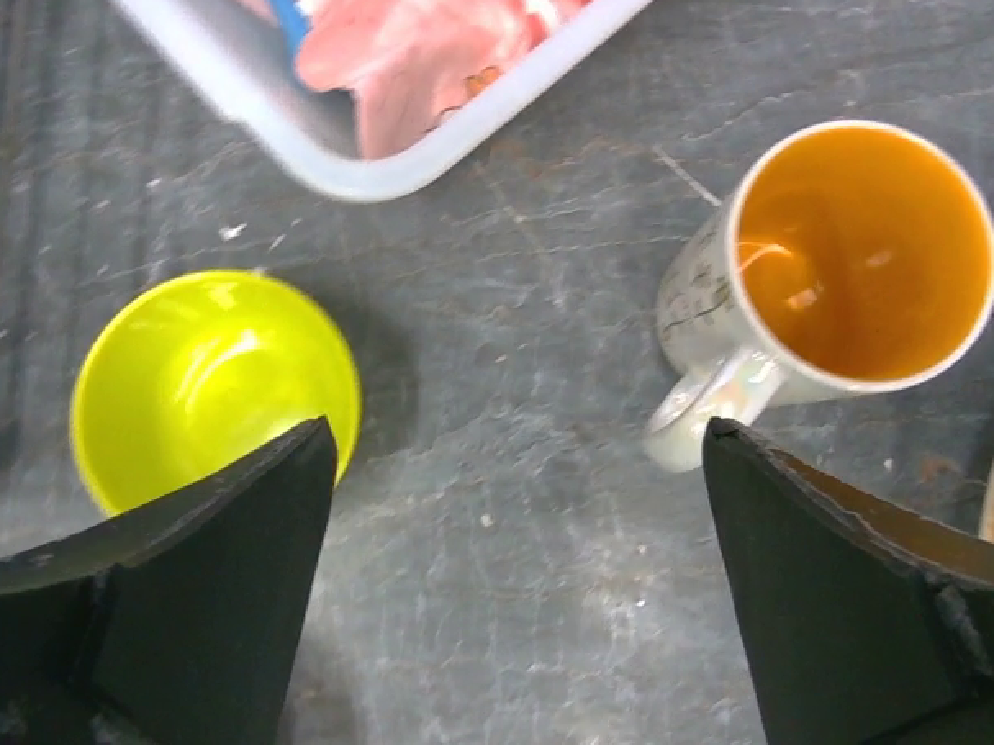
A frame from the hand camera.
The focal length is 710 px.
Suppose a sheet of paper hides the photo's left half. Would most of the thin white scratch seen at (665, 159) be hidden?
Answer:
no
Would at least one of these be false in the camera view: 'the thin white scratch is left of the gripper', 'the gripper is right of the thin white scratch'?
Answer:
yes
